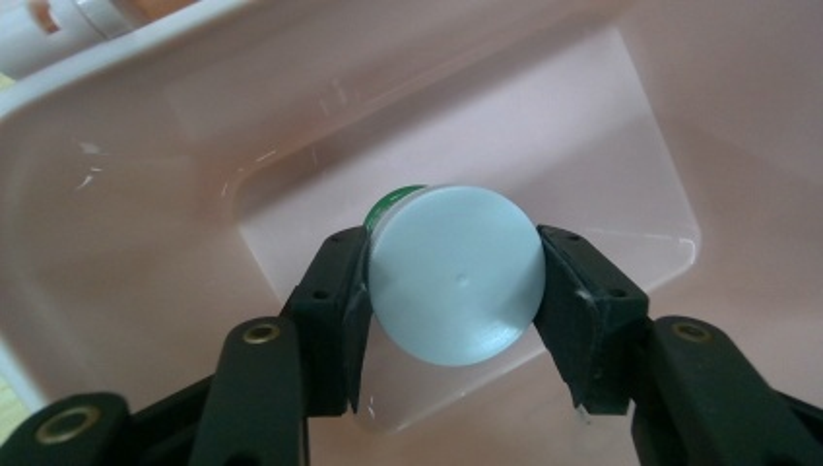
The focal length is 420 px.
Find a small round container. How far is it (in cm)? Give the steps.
Pixel: (457, 278)
Opposite edges: (457, 187), (457, 366)
Size in the image = 366 − 187 = 179 px
Physical size ≈ 4.0 cm
Distance from the camera = focal length × physical size ÷ size in the image = 420 × 4.0 ÷ 179 = 9.4 cm
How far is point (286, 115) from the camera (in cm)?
16.9
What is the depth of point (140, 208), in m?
0.116
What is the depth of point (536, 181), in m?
0.205
